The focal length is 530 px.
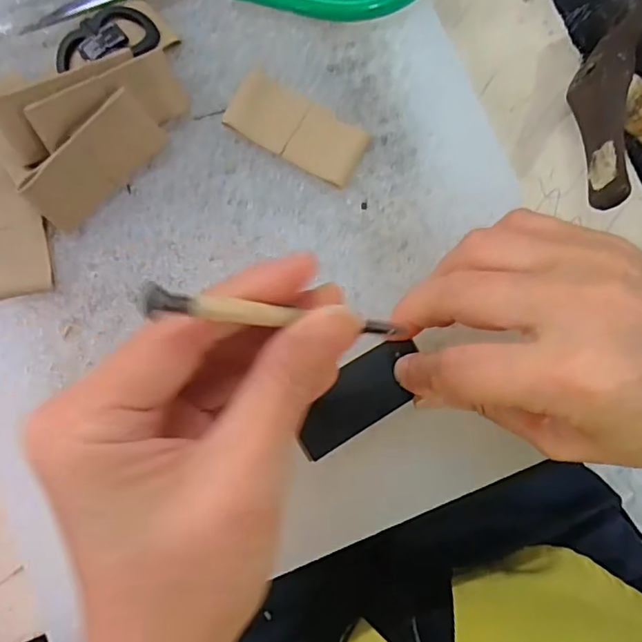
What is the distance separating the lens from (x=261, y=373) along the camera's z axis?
144 mm

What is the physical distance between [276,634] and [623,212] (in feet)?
1.009

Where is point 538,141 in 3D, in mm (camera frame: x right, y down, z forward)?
(106, -88, 259)

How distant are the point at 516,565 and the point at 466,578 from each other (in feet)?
0.123

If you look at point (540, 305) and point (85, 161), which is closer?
point (540, 305)

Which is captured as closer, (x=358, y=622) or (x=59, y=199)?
(x=59, y=199)

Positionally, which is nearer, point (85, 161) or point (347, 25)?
point (85, 161)

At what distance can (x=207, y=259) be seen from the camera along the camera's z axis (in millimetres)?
232

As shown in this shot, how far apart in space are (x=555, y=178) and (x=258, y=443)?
0.203 meters

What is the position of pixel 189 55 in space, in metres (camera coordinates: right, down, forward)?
(-0.060, -0.121, 0.242)

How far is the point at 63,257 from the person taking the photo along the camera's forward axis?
231 millimetres

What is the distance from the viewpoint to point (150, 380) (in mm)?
131

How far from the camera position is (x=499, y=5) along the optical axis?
10.47 inches

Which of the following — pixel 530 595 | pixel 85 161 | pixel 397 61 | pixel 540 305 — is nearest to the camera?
pixel 540 305

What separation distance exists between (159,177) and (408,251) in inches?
4.54

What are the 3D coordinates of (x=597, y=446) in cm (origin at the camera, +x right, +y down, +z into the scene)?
(9.2, 4.2, 17.6)

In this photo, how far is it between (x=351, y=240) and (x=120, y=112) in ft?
0.361

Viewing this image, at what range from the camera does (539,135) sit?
0.259 meters

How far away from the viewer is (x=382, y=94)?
0.789ft

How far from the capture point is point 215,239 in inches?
9.23

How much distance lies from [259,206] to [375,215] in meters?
0.052

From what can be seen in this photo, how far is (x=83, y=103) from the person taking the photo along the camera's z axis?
21.5cm

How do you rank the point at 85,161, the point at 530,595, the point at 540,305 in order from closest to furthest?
the point at 540,305
the point at 85,161
the point at 530,595
